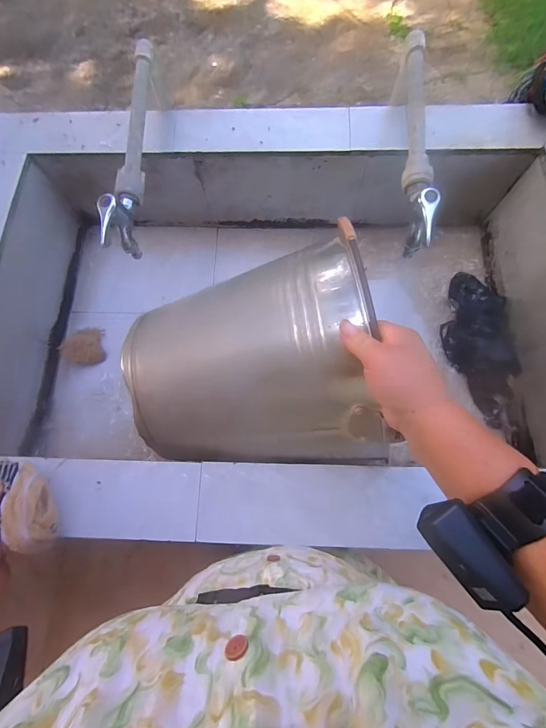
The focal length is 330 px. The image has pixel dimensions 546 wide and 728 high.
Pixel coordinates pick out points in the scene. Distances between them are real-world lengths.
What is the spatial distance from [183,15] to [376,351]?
2766mm

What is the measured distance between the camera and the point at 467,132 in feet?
1.752

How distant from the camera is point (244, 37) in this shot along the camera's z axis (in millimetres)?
1903

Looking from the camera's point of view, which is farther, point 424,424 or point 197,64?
point 197,64

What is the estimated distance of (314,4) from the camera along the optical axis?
1.961 m

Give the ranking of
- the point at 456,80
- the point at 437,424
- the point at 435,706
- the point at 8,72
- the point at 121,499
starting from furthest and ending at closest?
the point at 8,72, the point at 456,80, the point at 121,499, the point at 437,424, the point at 435,706

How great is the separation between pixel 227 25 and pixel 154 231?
211.0 centimetres

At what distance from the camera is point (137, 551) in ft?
3.506

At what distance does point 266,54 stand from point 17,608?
2734 millimetres

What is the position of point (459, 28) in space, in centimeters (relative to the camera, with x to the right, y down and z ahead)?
(102.1, -184.0, 182.1)

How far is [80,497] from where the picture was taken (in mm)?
410

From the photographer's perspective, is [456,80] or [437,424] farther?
[456,80]

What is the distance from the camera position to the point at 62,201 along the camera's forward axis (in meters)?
0.676

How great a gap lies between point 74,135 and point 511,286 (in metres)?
0.831

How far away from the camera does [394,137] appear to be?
56.0cm

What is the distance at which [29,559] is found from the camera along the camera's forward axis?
106.7cm

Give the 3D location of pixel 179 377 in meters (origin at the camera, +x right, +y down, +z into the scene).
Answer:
(-0.110, 0.016, 0.390)

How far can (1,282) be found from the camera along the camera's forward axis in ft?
1.751

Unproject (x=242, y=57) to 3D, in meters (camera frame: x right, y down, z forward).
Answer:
(-0.173, -1.740, 1.882)

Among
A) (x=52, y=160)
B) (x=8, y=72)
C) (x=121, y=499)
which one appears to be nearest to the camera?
(x=121, y=499)

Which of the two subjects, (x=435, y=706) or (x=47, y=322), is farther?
(x=47, y=322)

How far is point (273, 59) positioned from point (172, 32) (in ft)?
2.148

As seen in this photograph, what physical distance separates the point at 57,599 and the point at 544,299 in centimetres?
152.1
